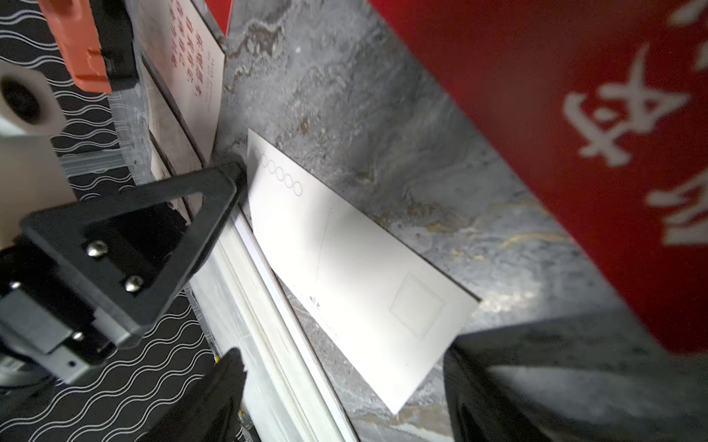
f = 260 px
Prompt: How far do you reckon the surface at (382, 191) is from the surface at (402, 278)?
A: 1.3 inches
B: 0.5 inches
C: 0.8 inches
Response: A

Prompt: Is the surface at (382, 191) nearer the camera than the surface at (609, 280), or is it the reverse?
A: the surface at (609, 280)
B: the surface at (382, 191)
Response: A

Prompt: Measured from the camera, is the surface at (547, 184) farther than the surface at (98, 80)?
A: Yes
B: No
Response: B

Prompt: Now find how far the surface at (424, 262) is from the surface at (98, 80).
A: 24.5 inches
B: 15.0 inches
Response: B

